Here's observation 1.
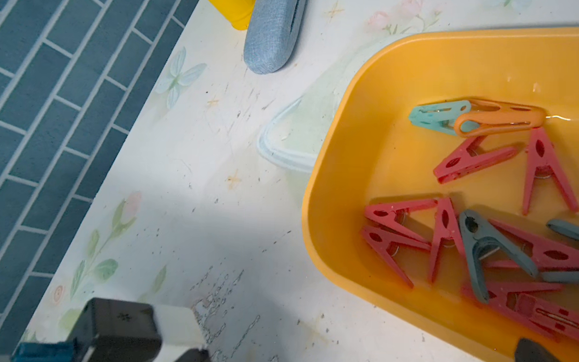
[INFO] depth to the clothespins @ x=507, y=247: 16.9 cm
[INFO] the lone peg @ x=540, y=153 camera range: 18.3 cm
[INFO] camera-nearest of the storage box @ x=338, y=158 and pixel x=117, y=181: The storage box @ x=338, y=158
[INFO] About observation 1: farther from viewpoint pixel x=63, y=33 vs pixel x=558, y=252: Pixel x=63, y=33
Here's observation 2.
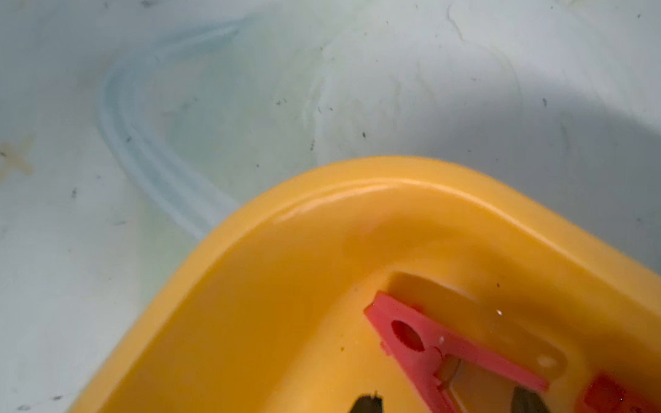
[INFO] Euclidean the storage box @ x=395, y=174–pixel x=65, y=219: 16.9 cm
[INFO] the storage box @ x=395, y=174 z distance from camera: 8.6 cm
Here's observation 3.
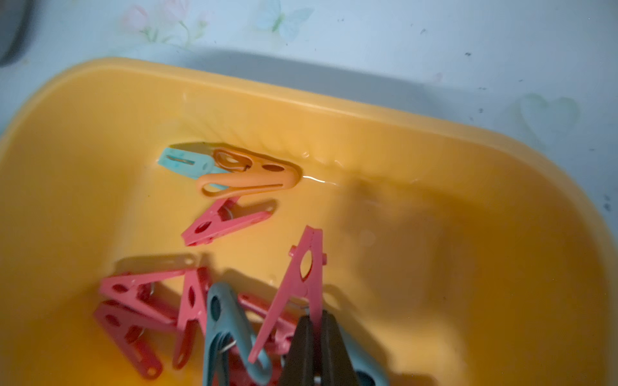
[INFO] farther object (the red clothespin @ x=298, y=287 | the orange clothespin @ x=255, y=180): The orange clothespin
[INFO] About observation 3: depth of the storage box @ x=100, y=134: 12.3 cm
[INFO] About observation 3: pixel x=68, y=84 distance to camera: 10.1 cm
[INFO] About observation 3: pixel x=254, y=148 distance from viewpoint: 13.6 cm
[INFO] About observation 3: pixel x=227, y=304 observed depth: 12.5 cm
